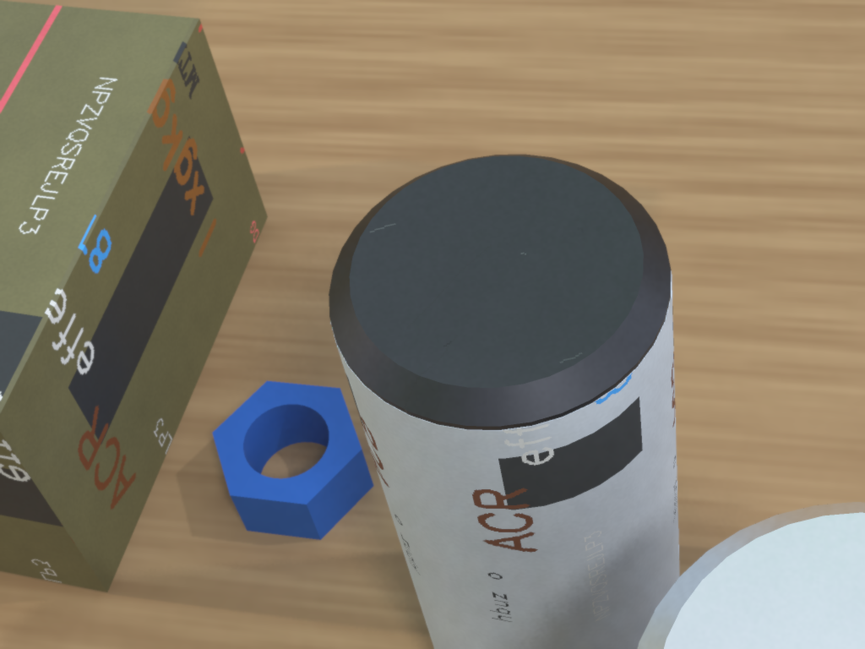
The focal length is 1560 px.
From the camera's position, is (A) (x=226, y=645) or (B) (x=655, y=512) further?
(A) (x=226, y=645)

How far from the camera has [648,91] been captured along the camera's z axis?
17.29 inches

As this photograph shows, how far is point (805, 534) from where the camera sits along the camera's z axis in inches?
8.52

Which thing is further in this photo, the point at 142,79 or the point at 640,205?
the point at 142,79

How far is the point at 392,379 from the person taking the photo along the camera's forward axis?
0.229 metres

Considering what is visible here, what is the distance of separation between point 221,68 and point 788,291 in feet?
0.606

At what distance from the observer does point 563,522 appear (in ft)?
0.816

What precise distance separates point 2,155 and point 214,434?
80 millimetres

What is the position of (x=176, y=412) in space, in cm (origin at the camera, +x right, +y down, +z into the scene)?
(-6.4, 2.2, 39.0)

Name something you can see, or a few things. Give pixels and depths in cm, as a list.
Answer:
- can (518, 399): 22.4 cm

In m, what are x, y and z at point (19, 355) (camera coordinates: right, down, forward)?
(-0.084, 0.006, 0.317)

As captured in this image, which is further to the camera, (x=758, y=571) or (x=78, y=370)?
(x=78, y=370)

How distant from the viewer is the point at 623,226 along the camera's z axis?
0.238 metres

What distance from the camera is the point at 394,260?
0.240 meters

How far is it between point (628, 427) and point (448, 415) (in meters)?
0.030

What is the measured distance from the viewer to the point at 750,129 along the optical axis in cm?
42.5

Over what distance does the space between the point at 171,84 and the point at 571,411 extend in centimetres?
17.3

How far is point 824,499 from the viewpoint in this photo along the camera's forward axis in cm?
35.5
